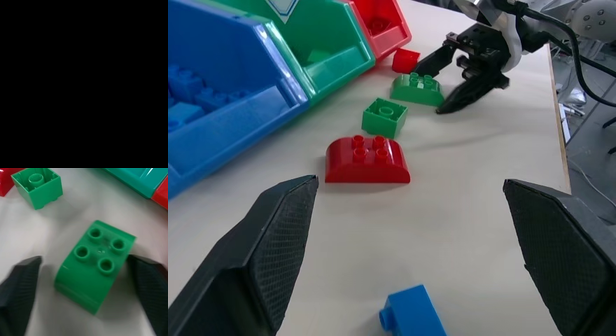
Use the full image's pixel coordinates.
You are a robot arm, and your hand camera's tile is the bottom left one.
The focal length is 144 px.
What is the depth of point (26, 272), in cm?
7.2
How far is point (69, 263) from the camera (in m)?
0.083
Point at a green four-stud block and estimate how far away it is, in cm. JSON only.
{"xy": [95, 265], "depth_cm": 8.1}
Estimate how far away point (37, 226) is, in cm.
11.9
